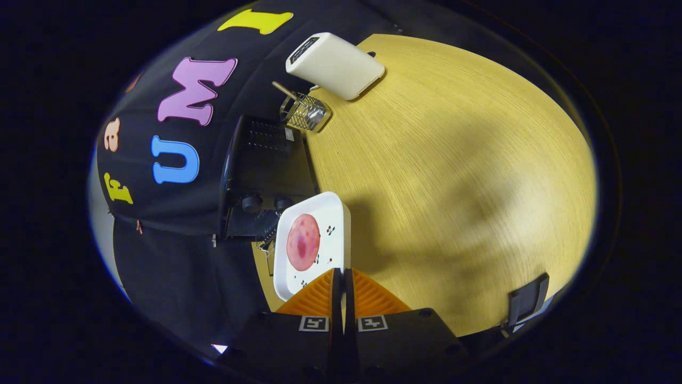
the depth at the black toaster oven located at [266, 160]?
30.5 cm
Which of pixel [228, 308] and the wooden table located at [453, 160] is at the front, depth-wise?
the wooden table located at [453, 160]
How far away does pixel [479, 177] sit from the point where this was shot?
16.0 cm
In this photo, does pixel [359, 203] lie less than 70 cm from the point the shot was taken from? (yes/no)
yes
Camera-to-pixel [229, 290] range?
84.4 cm
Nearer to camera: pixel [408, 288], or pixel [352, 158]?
pixel [408, 288]
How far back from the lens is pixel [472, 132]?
16.3 cm
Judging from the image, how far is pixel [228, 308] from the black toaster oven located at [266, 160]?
124.8 cm
